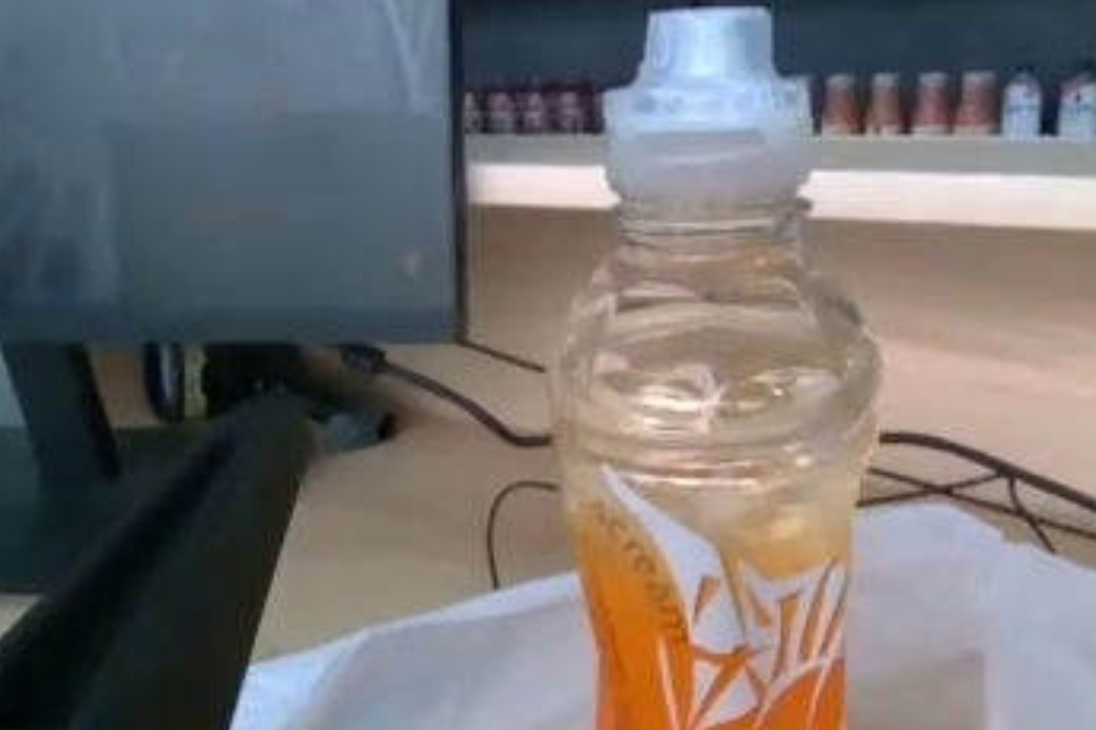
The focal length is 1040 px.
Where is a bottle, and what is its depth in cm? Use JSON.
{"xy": [712, 377], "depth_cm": 19.1}
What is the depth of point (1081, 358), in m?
0.475
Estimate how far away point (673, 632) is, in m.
0.207
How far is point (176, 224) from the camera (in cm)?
47.3
